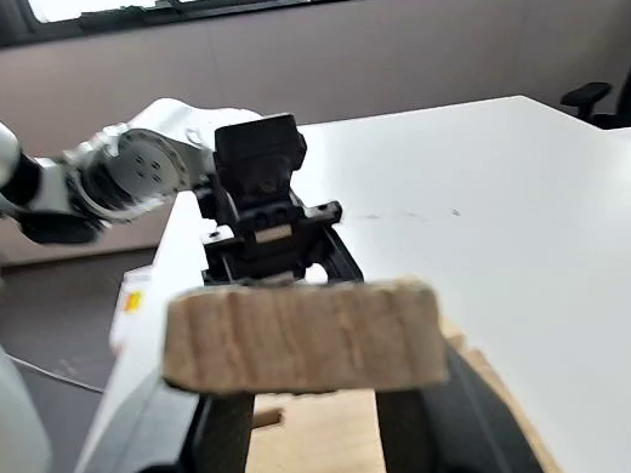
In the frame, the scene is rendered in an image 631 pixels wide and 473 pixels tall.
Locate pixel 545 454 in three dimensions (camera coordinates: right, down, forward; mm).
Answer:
(156, 147, 230)

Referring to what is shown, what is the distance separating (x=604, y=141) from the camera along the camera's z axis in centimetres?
62.3

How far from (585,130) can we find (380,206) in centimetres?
44.1

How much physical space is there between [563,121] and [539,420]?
641 millimetres

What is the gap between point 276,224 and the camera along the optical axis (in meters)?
0.21

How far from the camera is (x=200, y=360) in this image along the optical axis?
0.196 feet

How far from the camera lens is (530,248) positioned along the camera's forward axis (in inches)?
16.18

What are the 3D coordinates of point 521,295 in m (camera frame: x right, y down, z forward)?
(0.203, 0.058, 0.353)

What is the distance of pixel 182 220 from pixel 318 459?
406 millimetres

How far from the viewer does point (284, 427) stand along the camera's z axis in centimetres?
23.5

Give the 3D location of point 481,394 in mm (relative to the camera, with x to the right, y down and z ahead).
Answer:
(29, 28, 61)

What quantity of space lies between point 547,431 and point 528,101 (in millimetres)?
759

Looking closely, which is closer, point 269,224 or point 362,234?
point 269,224

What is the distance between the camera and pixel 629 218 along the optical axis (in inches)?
17.38

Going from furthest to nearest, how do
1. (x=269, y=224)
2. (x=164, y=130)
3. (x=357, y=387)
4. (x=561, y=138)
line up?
1. (x=561, y=138)
2. (x=164, y=130)
3. (x=269, y=224)
4. (x=357, y=387)

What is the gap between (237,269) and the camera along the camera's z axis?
0.700 ft

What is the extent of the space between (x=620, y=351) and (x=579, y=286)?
0.261ft

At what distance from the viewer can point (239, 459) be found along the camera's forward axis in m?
0.08

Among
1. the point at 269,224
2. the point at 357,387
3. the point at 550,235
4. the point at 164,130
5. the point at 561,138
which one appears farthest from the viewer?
the point at 561,138

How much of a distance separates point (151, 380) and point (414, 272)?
0.36 meters

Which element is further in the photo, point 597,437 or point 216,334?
point 597,437

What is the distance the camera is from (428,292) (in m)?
0.06

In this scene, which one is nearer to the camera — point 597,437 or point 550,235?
point 597,437
